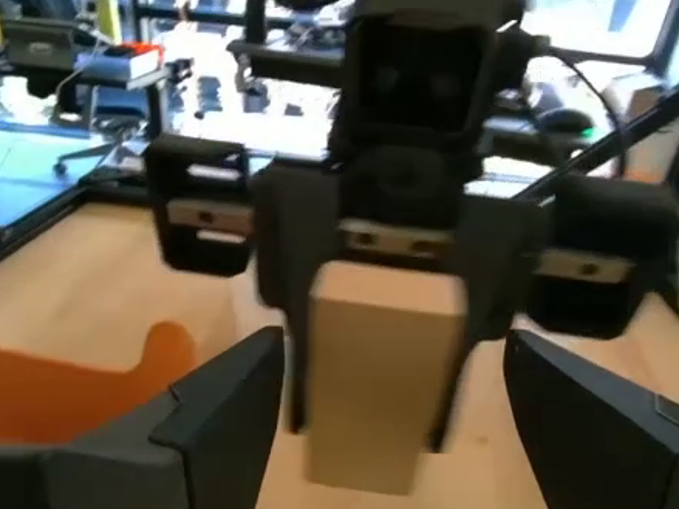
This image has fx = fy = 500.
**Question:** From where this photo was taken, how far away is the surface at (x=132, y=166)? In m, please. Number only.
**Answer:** 0.73

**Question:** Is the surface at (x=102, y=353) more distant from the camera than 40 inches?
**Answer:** No.

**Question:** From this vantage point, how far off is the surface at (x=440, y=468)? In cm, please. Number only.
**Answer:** 34

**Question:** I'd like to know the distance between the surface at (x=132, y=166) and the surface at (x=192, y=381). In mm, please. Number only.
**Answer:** 725

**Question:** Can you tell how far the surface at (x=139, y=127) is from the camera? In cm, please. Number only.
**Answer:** 284

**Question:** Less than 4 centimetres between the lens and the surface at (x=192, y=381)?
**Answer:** No.

